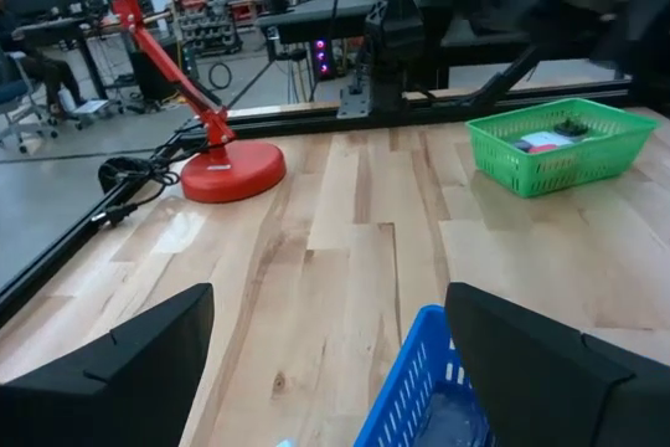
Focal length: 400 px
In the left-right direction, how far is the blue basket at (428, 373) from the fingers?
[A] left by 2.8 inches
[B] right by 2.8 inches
B
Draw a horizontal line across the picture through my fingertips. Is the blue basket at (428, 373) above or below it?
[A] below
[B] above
A
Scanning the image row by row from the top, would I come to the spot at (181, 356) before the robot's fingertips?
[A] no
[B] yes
A
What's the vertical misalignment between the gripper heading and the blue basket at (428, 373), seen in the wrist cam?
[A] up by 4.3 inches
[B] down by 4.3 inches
B
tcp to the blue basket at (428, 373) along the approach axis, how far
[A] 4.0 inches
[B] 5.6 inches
A
